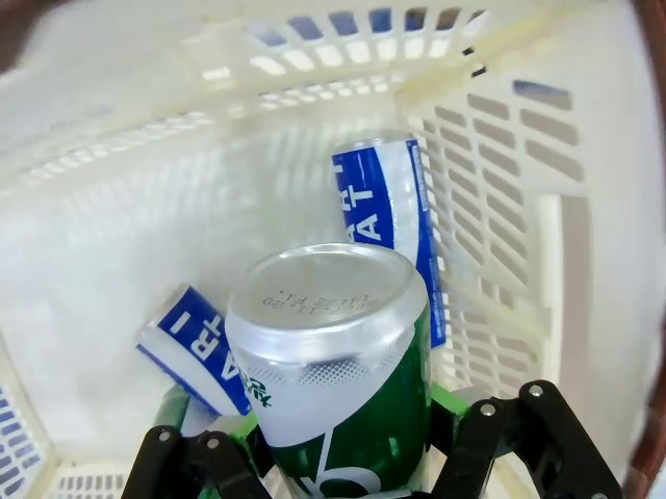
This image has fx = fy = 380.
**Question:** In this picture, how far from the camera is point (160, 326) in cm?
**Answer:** 19.3

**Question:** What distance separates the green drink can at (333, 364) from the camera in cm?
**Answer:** 8.1

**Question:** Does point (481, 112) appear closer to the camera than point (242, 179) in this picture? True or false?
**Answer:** true

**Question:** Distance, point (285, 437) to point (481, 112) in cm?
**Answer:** 14.9

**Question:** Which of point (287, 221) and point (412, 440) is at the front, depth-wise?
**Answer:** point (412, 440)

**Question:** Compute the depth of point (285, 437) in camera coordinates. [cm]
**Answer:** 9.3

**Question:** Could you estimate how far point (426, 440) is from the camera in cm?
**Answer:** 10.6

